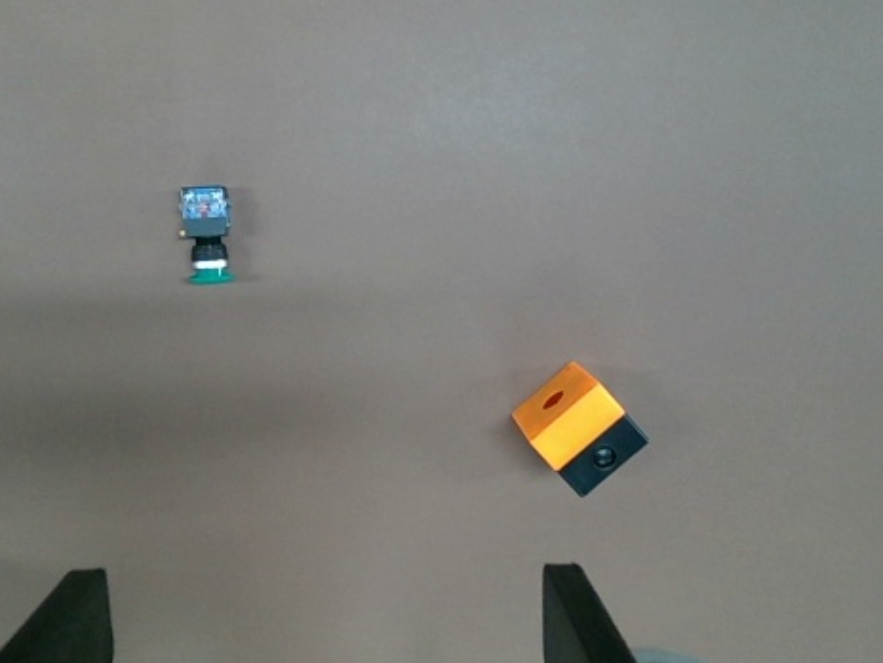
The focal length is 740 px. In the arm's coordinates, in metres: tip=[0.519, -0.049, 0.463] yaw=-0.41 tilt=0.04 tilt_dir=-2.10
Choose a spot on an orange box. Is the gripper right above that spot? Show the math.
Orange box: pixel (581, 429)
Where the gripper would land: (360, 291)
Gap right in the image ~ 0.172 m
Gap up in the image ~ -0.101 m
Image right, in the arm's axes = (cos(yaw), sin(yaw)) = (cos(-0.41), sin(-0.41)) = (0.917, -0.399)
Image up, in the arm's axes = (-sin(yaw), cos(yaw)) = (0.399, 0.917)
Move = gap right * image right + gap up * image up = 0.172 * (0.917, -0.399) + (-0.101) * (0.399, 0.917) = (0.117, -0.161) m
New position = tip + move = (0.519, -0.049) + (0.117, -0.161) = (0.636, -0.210) m
Length of the move = sqrt(0.117**2 + (-0.161)**2) = 0.199 m
Lined up (within 0.02 m)? 0.199 >= 0.02, so no
